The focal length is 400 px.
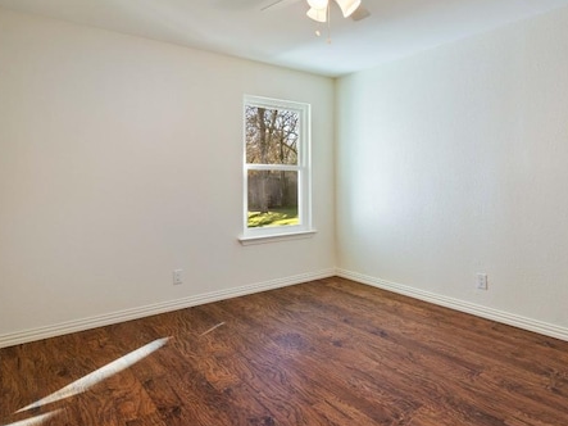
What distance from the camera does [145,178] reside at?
3.38m

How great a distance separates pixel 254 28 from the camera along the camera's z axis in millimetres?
3033

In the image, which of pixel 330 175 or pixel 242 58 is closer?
pixel 242 58

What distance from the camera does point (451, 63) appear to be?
130 inches

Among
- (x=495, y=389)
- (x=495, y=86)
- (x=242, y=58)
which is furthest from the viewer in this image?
(x=242, y=58)

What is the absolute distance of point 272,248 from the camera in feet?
13.7

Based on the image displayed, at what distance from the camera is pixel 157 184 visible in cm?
344

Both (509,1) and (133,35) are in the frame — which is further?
(133,35)

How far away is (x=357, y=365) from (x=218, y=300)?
1708 millimetres

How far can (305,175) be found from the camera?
4.46 m

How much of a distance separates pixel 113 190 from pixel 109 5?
1.34m

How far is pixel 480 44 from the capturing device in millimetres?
3076

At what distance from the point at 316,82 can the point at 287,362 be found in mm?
3034

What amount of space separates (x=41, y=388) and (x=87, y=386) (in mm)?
247

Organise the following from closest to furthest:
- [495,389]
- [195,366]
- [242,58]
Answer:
[495,389] → [195,366] → [242,58]

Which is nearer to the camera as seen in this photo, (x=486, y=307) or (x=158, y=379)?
(x=158, y=379)

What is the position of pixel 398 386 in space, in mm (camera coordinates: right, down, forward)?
(631, 949, 2208)

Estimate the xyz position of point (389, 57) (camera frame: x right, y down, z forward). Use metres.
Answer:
(1.02, -1.50, 3.70)

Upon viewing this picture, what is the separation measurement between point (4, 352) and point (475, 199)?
3597mm

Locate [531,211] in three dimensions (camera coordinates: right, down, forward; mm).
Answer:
(1847, -15, 2857)

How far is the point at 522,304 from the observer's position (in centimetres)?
296

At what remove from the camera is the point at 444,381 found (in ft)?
7.34

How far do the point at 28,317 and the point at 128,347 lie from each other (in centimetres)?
77
